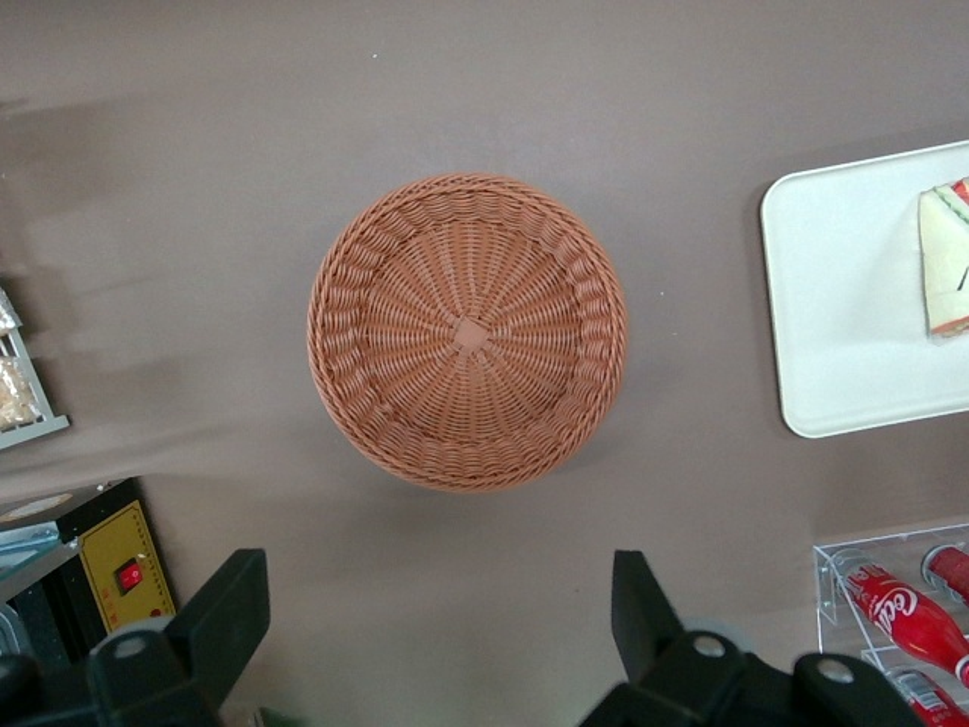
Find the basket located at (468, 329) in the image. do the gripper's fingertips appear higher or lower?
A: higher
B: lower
B: lower
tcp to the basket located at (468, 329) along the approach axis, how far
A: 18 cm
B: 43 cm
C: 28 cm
B: 43 cm
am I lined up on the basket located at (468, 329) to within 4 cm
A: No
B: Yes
B: Yes
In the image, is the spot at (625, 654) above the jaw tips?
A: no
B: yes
A: no
